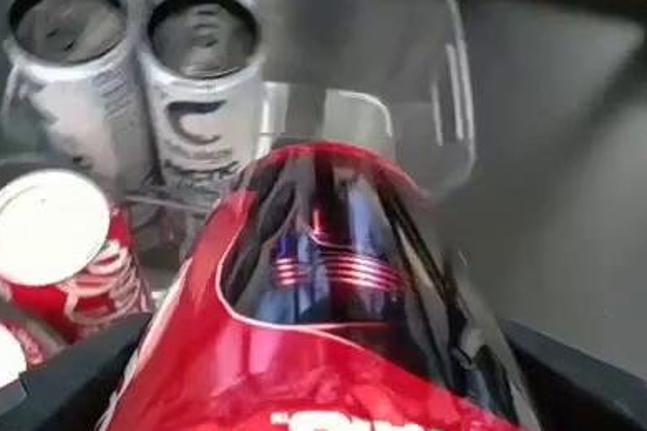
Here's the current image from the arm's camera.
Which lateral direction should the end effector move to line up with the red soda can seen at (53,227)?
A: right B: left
B
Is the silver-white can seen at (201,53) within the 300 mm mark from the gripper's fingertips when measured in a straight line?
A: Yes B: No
A
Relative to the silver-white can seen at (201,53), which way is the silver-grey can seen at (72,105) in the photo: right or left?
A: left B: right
A
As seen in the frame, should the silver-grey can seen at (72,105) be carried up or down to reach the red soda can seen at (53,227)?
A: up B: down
B
